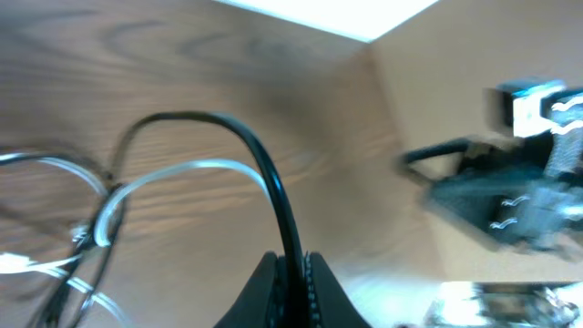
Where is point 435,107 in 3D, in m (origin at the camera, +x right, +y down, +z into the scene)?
(0.419, -0.166, 0.869)

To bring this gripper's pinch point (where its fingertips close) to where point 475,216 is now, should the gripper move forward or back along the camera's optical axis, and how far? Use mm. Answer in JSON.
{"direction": "forward", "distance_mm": 147}

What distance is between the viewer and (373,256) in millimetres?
670

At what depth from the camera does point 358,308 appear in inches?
22.95

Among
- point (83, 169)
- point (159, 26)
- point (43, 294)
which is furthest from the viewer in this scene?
point (159, 26)

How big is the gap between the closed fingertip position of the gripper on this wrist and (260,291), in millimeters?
29

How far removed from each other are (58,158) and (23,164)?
0.092ft

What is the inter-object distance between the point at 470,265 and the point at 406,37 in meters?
0.715

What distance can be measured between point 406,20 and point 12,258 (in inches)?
38.94

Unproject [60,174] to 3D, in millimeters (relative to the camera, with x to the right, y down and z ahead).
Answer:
(-238, 10, 299)

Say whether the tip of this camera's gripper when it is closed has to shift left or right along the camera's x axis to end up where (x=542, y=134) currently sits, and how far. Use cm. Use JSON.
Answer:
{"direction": "right", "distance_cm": 20.5}

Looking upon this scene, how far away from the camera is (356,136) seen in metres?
0.751

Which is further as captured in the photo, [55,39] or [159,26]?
[159,26]

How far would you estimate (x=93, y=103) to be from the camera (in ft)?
1.107

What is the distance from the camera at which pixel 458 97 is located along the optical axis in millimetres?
825

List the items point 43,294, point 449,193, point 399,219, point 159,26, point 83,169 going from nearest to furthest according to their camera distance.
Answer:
point 449,193 < point 43,294 < point 83,169 < point 159,26 < point 399,219

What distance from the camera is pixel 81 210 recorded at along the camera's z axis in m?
0.304

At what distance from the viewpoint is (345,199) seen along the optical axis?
25.47 inches

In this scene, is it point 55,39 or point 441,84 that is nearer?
point 55,39

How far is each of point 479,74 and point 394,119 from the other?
0.849 ft

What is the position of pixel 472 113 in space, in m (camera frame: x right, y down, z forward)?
(0.494, -0.141, 0.812)

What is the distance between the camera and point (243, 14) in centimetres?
56.1

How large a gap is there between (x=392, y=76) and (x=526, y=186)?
2.563ft

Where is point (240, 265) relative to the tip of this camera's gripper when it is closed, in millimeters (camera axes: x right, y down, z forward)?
(-74, 110, 325)

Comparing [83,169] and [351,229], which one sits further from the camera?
[351,229]

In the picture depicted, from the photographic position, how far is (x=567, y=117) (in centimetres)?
23.0

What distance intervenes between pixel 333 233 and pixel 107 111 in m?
0.432
